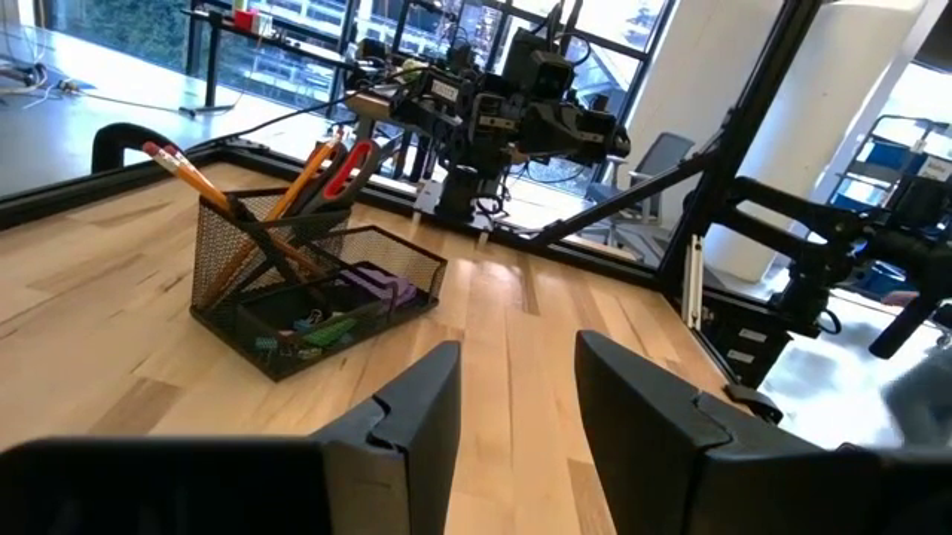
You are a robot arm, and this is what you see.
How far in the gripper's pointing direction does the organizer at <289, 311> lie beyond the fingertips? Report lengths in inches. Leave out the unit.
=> 10
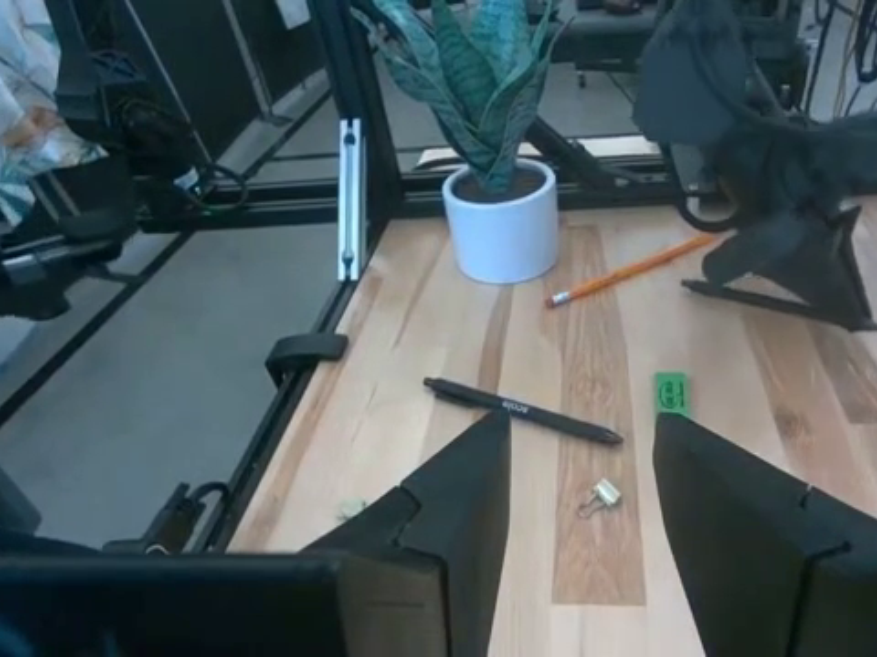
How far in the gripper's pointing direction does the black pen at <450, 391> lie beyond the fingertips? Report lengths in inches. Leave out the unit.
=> 11
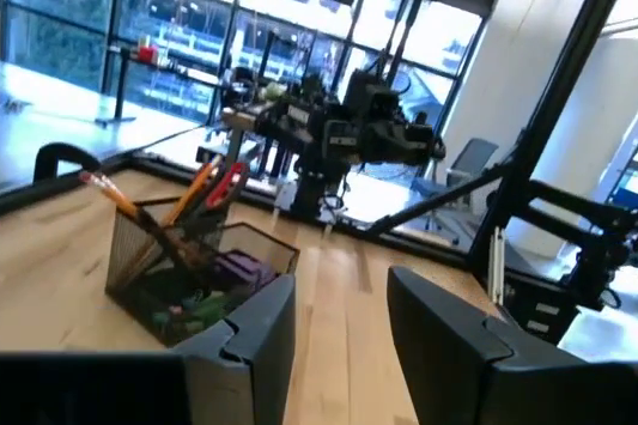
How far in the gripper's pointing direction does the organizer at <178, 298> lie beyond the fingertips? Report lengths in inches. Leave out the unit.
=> 10
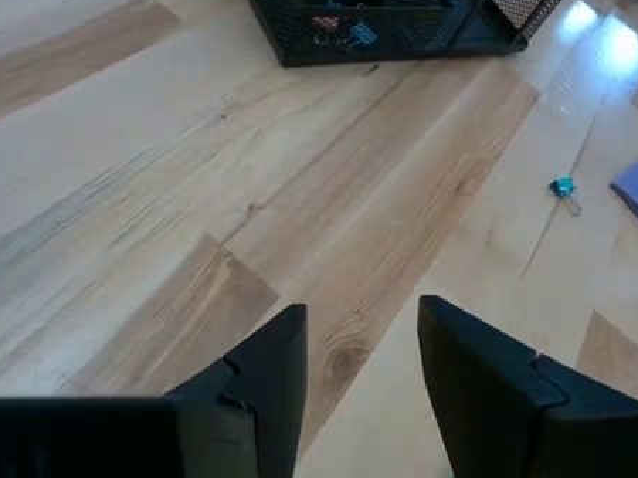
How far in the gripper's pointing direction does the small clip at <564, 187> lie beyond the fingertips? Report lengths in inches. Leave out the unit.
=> 7
